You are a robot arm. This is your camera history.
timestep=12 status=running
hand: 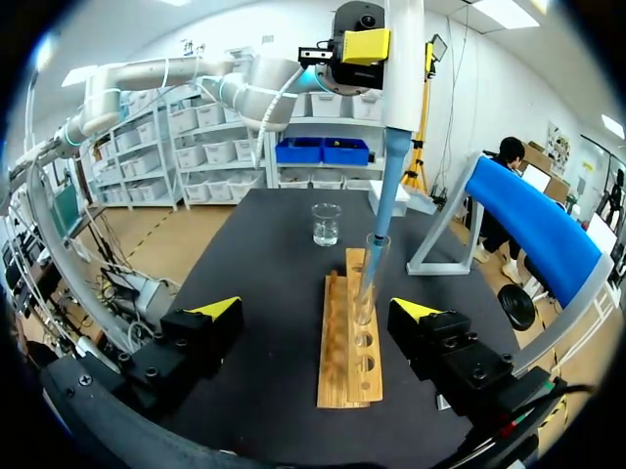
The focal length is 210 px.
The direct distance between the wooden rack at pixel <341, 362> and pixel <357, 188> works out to 2.01 metres.
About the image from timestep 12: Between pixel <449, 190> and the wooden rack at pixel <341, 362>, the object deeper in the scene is pixel <449, 190>.
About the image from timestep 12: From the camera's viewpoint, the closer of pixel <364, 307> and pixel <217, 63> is pixel <364, 307>.
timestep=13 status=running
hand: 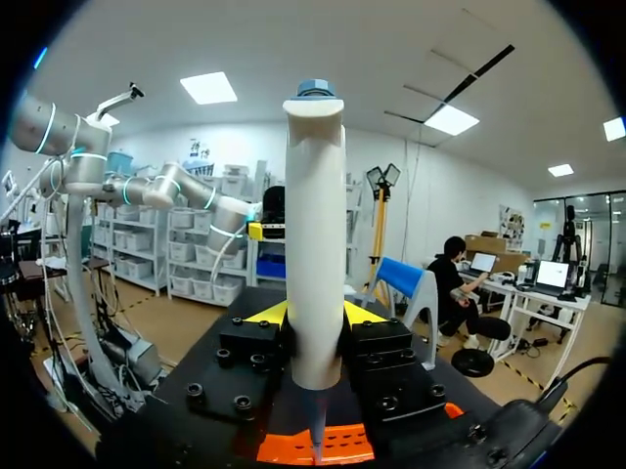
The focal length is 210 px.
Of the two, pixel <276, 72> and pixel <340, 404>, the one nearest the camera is pixel <340, 404>.
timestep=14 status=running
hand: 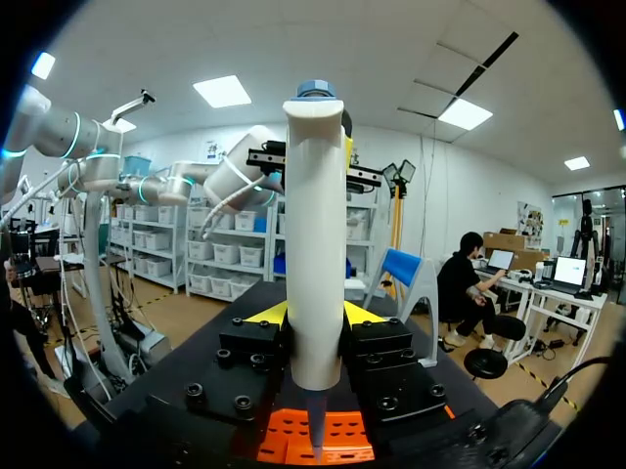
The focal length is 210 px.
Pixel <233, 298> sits 2.24 metres from the camera.
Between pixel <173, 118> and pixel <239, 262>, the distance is 2.61 metres.
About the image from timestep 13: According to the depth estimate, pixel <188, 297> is 2.10 metres from the camera.
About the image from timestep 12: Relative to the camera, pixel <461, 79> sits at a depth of 1.54 metres.
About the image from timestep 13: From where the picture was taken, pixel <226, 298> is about 2.12 metres away.
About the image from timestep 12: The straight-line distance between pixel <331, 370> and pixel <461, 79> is 2.96 metres.
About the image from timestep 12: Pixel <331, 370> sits 0.23 metres from the camera.
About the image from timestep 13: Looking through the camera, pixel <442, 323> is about 1.59 metres away.
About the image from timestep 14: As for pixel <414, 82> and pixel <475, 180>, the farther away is pixel <475, 180>.
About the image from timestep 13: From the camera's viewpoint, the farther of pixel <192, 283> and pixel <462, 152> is pixel <462, 152>.
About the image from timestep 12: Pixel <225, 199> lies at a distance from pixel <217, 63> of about 1.81 metres.
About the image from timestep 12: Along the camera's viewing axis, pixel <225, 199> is 2.09 metres out.
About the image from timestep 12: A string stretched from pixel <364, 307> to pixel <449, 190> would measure 2.85 metres.
